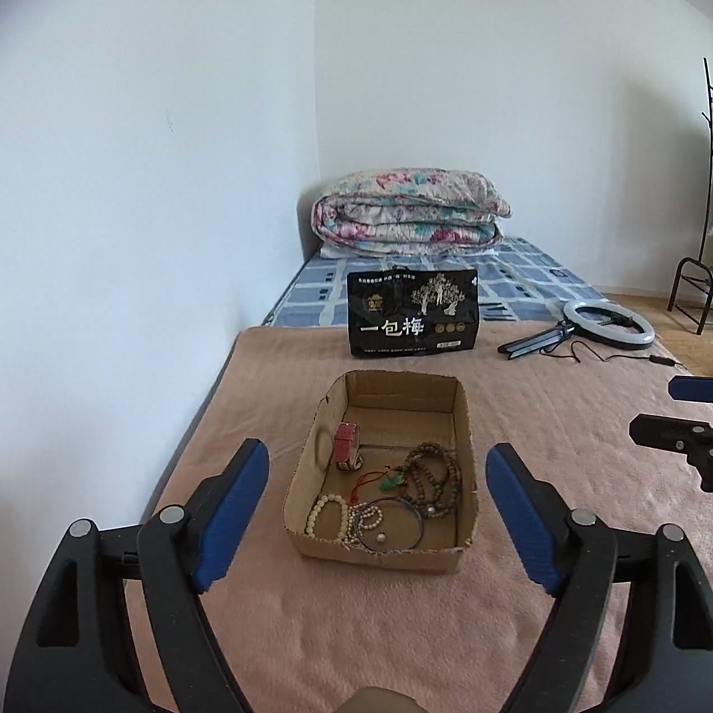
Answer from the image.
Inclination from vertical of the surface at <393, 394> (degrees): 11°
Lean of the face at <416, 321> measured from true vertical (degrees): 18°
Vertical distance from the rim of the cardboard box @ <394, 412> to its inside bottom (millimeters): 56 millimeters
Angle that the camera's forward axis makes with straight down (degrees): 58°
